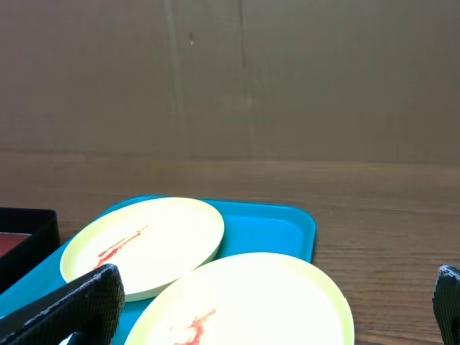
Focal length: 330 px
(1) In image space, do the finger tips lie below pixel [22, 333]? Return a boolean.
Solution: false
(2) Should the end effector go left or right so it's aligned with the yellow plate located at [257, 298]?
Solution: left
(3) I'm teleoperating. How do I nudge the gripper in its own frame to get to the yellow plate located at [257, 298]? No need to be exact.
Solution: 2cm left / 18cm down / 16cm forward
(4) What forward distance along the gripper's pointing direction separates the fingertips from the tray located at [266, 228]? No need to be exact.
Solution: approximately 28cm
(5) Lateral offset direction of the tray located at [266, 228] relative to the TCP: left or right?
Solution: left
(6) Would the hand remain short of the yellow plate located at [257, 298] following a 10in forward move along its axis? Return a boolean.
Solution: false
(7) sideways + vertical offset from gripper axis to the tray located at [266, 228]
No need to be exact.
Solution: 1cm left / 18cm down
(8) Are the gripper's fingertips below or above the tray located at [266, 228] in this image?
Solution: below
